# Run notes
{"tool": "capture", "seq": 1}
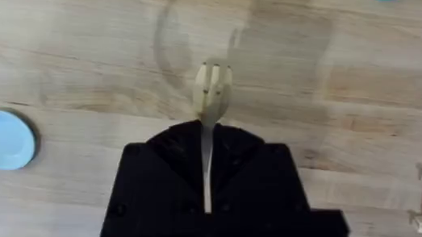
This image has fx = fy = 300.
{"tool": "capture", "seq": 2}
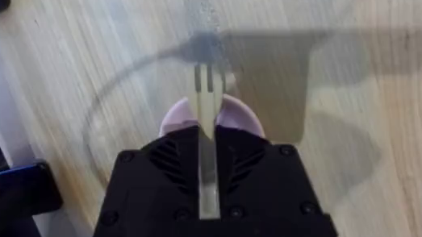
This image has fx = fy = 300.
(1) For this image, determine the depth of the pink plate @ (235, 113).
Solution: I'd estimate 216 mm.
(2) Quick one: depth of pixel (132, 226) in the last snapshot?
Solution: Pixel (132, 226) in the last snapshot sits about 104 mm away.
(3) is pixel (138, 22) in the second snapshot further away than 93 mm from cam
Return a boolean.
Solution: true
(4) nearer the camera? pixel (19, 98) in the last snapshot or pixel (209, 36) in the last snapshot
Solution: Pixel (209, 36) in the last snapshot is nearer the lens.
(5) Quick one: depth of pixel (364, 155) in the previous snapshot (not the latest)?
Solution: About 374 mm from the camera.
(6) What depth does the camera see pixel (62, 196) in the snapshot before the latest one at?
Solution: Depth: 396 mm.
